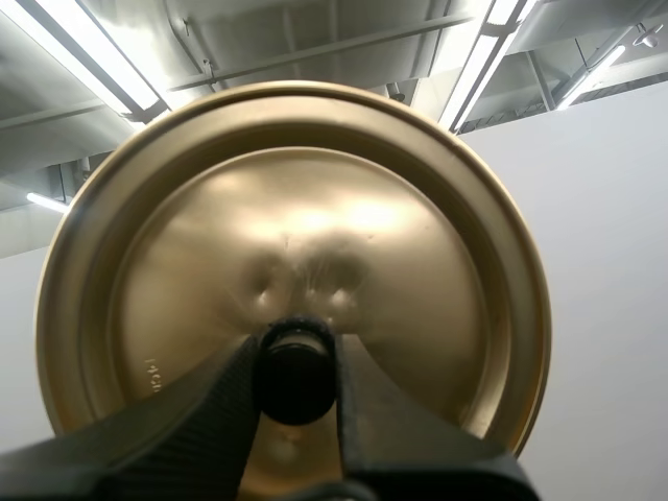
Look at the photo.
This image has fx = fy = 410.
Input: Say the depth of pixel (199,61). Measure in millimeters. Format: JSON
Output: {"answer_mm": 2365}
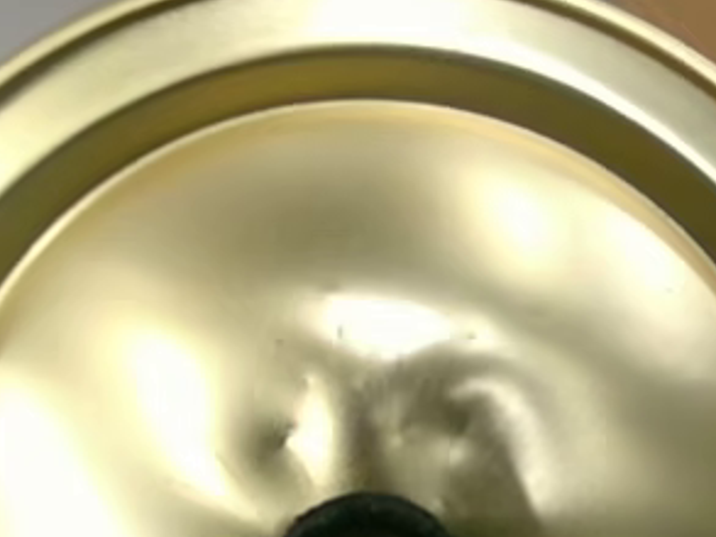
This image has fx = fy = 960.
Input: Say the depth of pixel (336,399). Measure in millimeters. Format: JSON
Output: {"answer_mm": 155}
